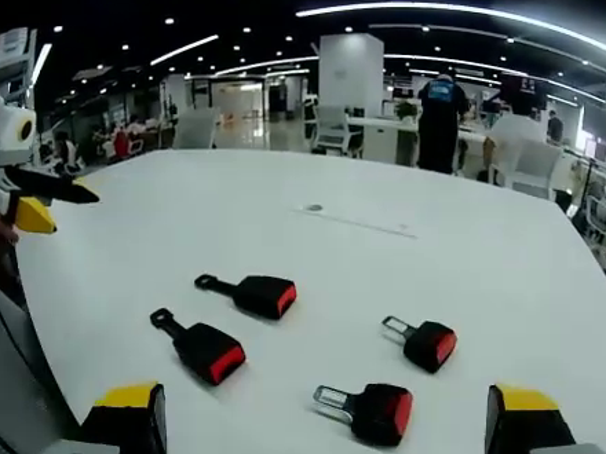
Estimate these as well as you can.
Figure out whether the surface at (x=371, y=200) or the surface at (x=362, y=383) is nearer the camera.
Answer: surface at (x=362, y=383)
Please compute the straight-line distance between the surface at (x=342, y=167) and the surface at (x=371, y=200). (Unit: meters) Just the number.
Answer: 0.432
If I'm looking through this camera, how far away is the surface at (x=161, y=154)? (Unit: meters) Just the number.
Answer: 1.629
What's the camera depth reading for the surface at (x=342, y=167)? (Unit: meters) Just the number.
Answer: 1.178
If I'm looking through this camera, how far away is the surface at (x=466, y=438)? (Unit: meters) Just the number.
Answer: 0.183
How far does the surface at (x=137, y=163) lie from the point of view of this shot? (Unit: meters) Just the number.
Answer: 1.458
